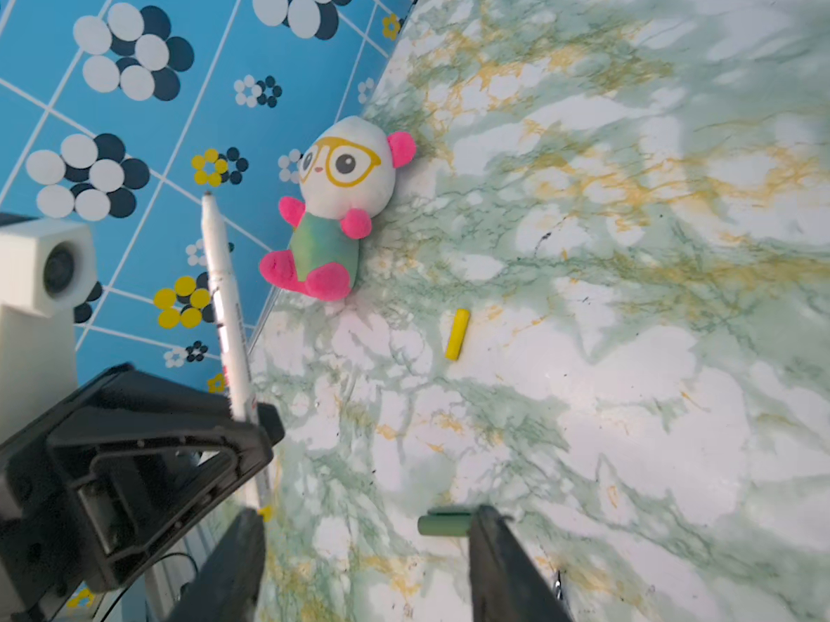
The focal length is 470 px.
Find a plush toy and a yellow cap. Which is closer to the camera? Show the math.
Plush toy: pixel (339, 203), depth ≈ 48.4 cm
Yellow cap: pixel (457, 333), depth ≈ 39.9 cm
Comparison: 39.9 < 48.4
Answer: yellow cap
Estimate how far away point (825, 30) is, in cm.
28.8
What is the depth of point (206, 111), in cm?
57.8
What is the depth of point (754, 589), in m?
0.236
